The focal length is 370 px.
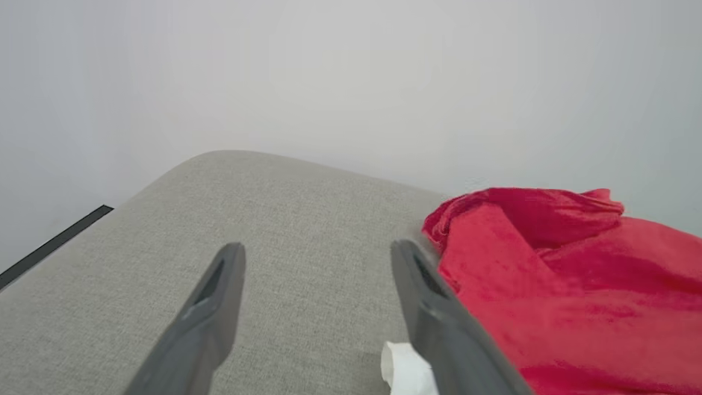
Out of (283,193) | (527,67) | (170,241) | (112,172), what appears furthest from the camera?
(112,172)

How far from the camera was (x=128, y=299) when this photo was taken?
250mm

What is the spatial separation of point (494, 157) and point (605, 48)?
20.2 cm

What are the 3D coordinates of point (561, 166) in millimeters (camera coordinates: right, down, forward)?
(327, -49, 595)

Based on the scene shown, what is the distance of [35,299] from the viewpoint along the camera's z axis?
0.242 metres

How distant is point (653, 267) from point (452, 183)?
35.4cm

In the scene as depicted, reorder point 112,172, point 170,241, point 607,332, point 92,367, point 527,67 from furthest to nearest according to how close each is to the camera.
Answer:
point 112,172
point 527,67
point 170,241
point 607,332
point 92,367

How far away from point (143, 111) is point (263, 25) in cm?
31.8

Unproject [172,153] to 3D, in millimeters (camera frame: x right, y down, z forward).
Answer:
(-367, -90, 724)

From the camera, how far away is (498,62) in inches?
21.09

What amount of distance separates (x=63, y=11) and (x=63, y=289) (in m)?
0.624

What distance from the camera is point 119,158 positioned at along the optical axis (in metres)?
0.764

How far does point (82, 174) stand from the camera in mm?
772

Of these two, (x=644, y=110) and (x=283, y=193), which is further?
(x=644, y=110)

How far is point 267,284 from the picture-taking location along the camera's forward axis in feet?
0.924

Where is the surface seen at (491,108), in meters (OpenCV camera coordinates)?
(0.209, -0.133, 0.567)

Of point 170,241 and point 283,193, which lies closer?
point 170,241

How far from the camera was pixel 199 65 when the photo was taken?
2.008 ft

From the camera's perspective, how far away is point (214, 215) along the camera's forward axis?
13.79 inches

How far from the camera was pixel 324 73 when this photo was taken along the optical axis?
0.578 m

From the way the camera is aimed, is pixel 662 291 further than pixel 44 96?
No

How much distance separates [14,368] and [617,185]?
74.9 centimetres

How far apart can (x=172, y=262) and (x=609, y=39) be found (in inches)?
23.59
